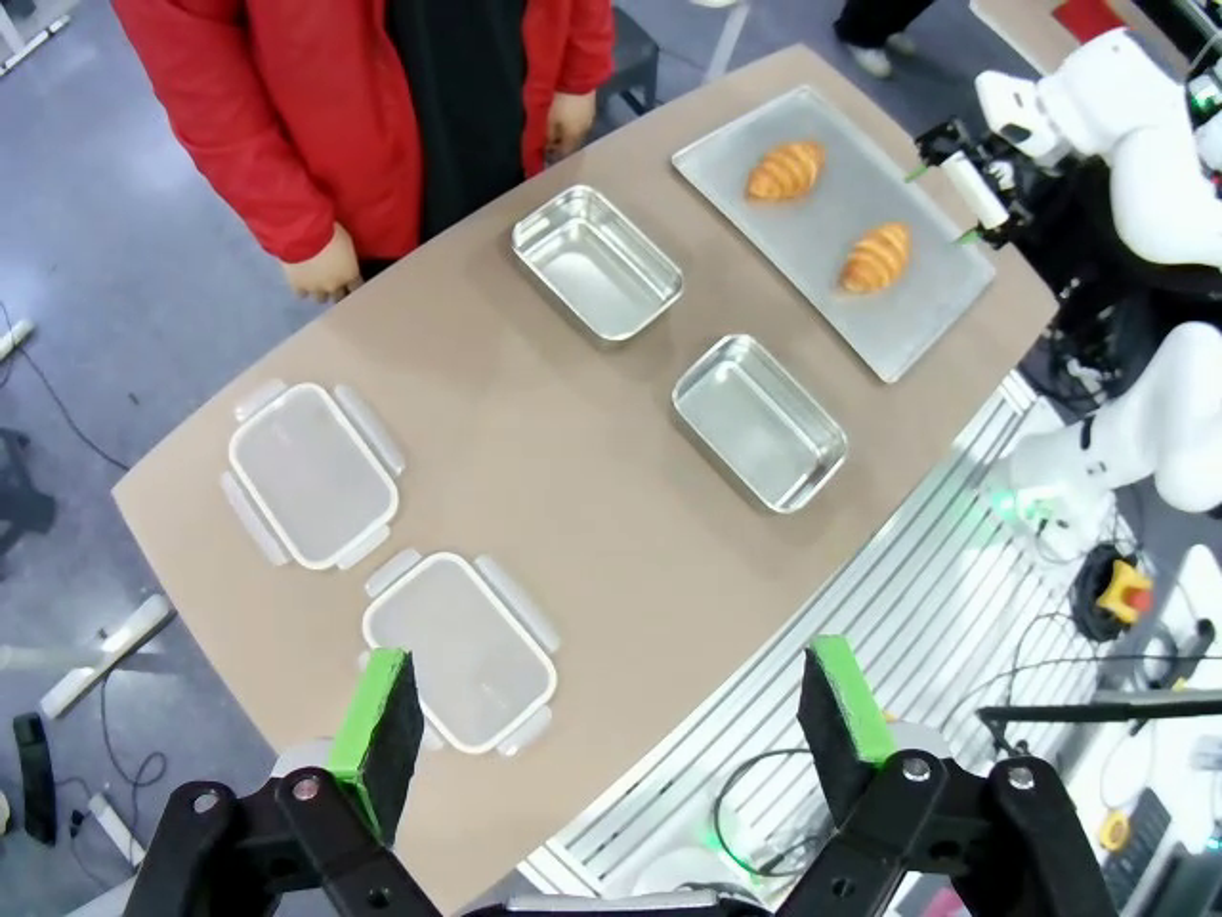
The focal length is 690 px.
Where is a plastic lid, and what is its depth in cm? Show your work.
Pixel: (485, 677)
Endpoints: (401, 579), (518, 726)
Apparent size = √((518 - 401)² + (726 - 579)²) = 188 px
Actual size ≈ 18.8 cm
Depth = focal length × actual size / apparent size = 690 × 18.8 / 188 = 69.0 cm
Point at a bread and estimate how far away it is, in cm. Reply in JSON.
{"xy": [875, 262], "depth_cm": 81.3}
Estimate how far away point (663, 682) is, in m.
0.686
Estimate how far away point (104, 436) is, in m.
1.481
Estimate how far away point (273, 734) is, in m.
0.615
